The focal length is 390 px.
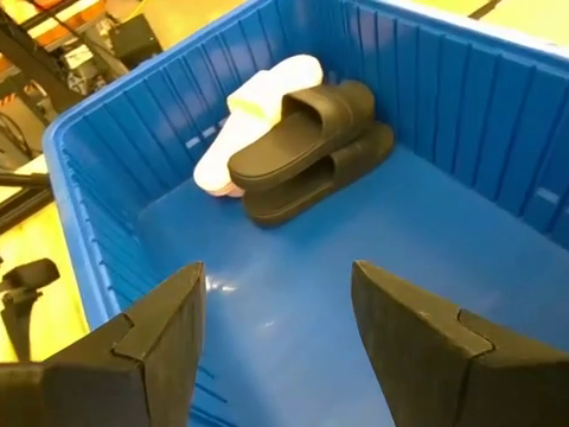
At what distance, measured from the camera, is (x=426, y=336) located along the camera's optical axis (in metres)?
0.074

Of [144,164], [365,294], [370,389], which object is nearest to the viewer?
[365,294]

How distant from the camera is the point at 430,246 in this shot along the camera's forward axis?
48.3 cm

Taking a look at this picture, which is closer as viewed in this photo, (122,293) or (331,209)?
(122,293)

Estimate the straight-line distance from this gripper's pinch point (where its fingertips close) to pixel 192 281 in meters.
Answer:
0.031

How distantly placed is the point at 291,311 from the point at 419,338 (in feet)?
1.337

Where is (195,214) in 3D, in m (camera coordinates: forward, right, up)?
(0.607, -0.144, -0.001)

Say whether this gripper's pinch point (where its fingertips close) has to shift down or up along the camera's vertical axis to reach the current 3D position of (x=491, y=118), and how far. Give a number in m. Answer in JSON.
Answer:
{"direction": "up", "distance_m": 0.118}

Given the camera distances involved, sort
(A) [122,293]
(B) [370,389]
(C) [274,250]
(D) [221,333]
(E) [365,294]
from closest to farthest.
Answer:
(E) [365,294]
(A) [122,293]
(B) [370,389]
(D) [221,333]
(C) [274,250]

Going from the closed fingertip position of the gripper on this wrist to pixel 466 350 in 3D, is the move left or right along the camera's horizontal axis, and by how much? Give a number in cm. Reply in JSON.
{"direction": "right", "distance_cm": 2.8}

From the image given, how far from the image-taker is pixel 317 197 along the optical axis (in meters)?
0.545

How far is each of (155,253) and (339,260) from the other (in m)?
0.278

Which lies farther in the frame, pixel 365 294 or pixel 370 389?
pixel 370 389

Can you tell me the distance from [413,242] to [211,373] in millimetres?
290

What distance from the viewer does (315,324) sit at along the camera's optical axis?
1.496 ft

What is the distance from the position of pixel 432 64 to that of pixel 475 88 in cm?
5.8

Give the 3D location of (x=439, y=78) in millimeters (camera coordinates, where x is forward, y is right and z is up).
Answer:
(450, 174, 152)

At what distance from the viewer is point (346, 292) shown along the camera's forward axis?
470 millimetres

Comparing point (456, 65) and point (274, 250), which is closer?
point (456, 65)

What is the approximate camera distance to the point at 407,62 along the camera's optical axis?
0.478 m

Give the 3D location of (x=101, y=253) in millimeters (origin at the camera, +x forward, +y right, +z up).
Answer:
(349, -173, -37)

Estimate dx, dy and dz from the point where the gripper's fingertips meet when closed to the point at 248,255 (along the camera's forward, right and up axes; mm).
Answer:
(426, -52, -40)

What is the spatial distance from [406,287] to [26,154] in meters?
2.111

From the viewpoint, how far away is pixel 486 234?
1.561 ft

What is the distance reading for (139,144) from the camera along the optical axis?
1.901 ft

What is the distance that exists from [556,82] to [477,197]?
0.190 metres

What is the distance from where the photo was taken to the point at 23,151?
1728 mm
